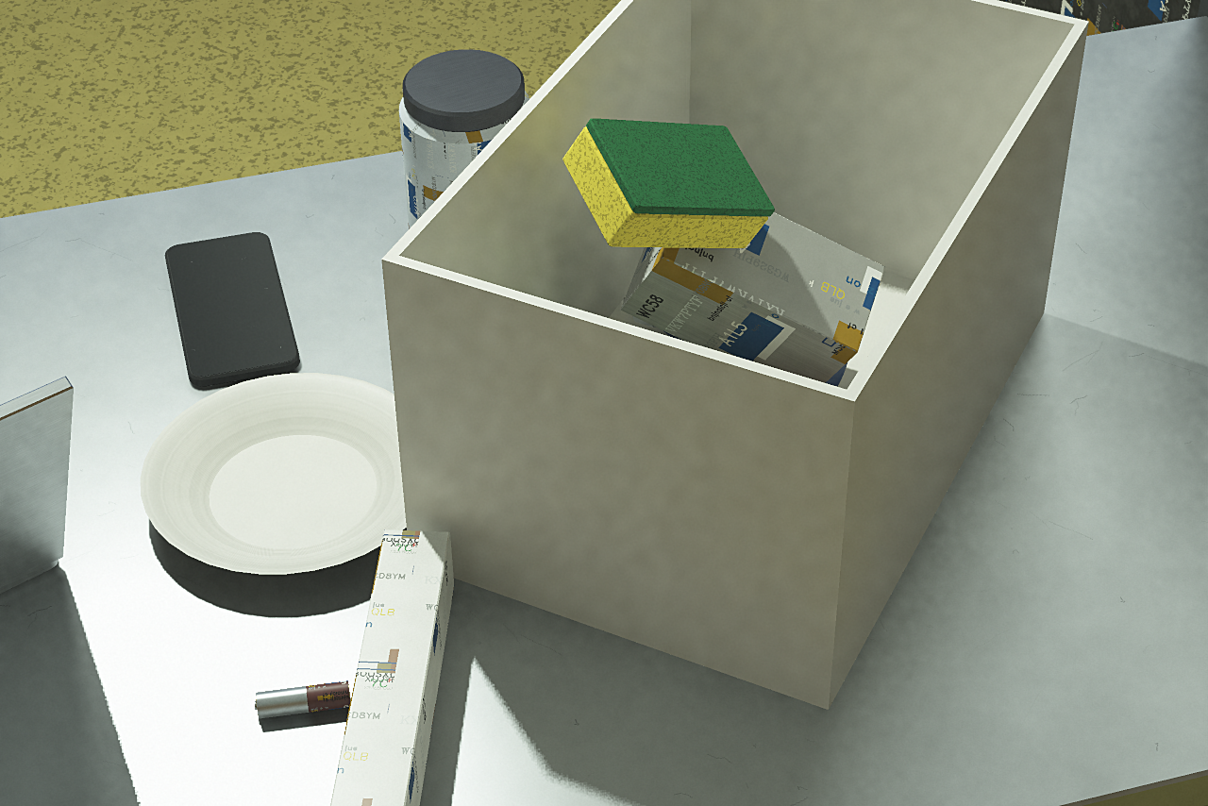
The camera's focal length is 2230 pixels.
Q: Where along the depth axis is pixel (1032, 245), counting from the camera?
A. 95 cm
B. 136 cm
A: B.
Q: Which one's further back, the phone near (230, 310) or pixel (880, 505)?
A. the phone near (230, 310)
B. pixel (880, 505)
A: A.
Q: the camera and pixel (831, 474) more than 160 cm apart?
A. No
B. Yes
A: A.
